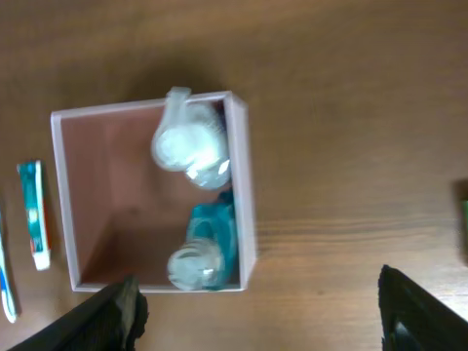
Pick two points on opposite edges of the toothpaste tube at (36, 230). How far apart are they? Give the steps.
Actual span ≈ 14.8 cm
Opposite edges: (29, 162), (40, 269)
Span in the image = √((40 - 29)² + (269 - 162)²) = 108 px
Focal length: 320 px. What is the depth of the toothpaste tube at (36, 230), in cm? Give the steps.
Distance = focal length · actual span / span in the image = 320 · 14.8 / 108 = 43.9 cm
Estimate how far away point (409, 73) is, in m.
0.35
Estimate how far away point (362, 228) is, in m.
0.37
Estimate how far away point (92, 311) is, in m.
0.07
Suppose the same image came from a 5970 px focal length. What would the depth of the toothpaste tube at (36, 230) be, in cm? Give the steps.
Distance = focal length · actual span / span in the image = 5970 · 14.8 / 108 = 818.1 cm
